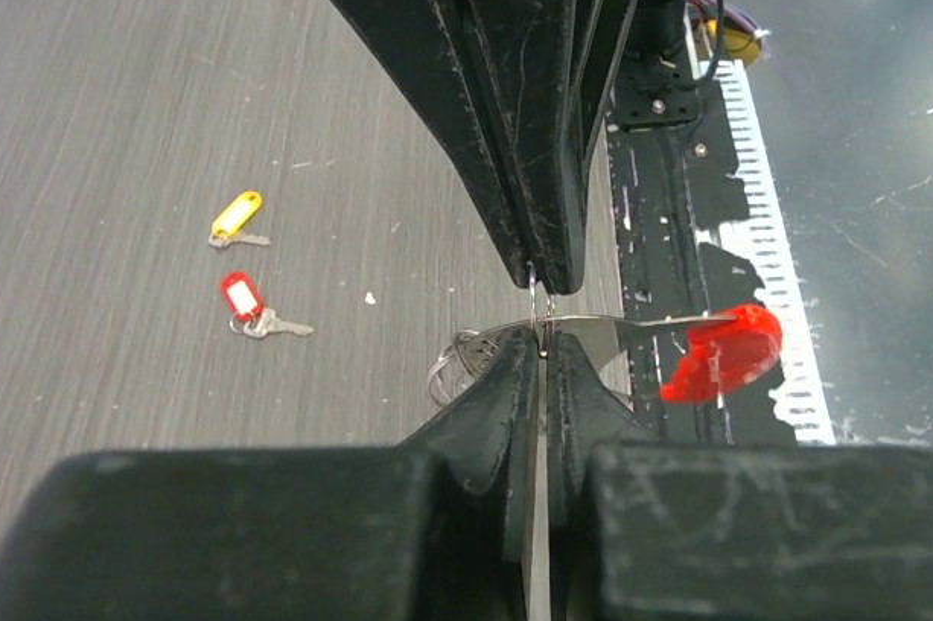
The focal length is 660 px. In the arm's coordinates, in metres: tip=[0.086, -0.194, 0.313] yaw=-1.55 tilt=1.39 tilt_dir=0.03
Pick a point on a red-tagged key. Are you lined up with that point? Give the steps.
Red-tagged key: at (244, 297)
Going straight down, the gripper lands at: (586, 531)
Offset right in the picture ~ -0.259 m
Offset up in the picture ~ 0.172 m
Picture right, in the arm's axes = (cos(yaw), sin(yaw)) = (cos(-1.55), sin(-1.55)) = (0.021, -1.000)
Picture up, in the arm's axes = (-sin(yaw), cos(yaw)) = (1.000, 0.021)
Move = offset right * picture right + offset up * picture up = -0.259 * (0.021, -1.000) + 0.172 * (1.000, 0.021) = (0.167, 0.263) m
New position = tip + move = (0.086, -0.194) + (0.167, 0.263) = (0.253, 0.069) m
Distance to move = sqrt(0.167**2 + 0.263**2) = 0.312 m
Lined up (within 0.02 m)? 0.312 >= 0.02, so no
